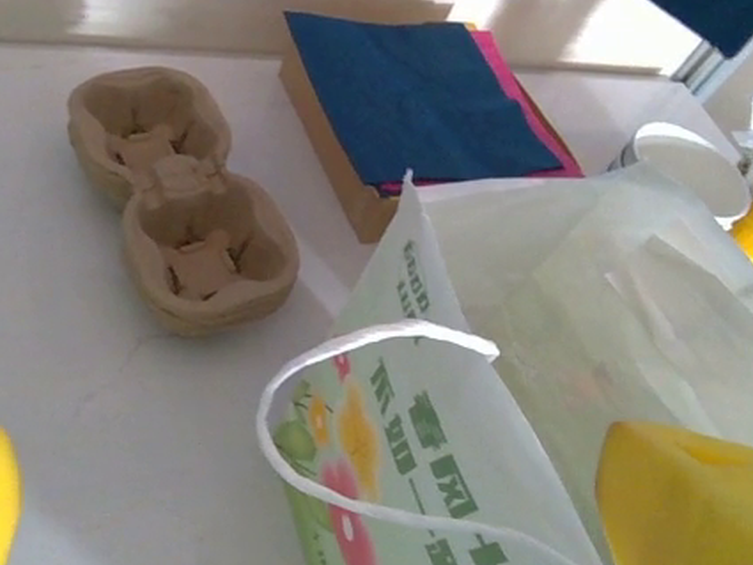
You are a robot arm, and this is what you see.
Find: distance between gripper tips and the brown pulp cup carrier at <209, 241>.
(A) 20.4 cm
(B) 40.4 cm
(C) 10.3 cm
(B)
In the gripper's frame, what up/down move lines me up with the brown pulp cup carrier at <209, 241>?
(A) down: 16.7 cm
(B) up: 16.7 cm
(A)
